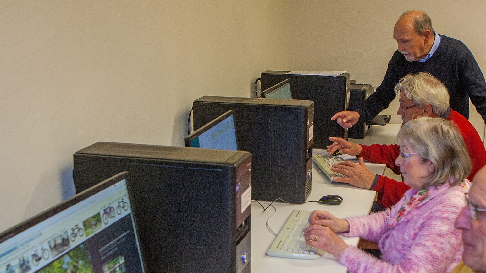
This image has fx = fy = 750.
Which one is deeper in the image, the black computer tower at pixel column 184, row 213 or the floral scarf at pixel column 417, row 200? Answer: The floral scarf.
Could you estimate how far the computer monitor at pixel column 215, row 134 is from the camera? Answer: Roughly 247.1 centimeters.
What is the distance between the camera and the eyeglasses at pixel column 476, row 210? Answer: Roughly 179.7 centimeters.
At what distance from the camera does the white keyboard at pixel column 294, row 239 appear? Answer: Roughly 243.3 centimeters.
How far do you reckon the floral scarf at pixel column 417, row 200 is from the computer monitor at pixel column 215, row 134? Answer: Roughly 69.5 centimeters.
